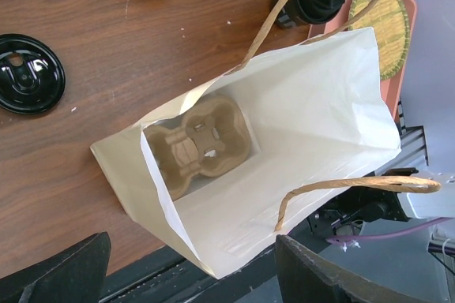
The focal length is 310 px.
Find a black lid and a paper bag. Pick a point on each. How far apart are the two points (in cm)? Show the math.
Black lid: pixel (19, 71), depth: about 36.2 cm
Paper bag: pixel (319, 121), depth: about 32.9 cm
Gap across the image: about 35.1 cm
Depth gap = 36.2 - 32.9 = 3.3 cm
Straight-line distance = sqrt(gap across the image^2 + depth gap^2) = sqrt(35.1^2 + 3.3^2) = 35.3 cm
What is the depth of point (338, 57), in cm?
27.5
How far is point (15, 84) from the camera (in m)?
0.361
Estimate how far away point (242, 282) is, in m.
0.534
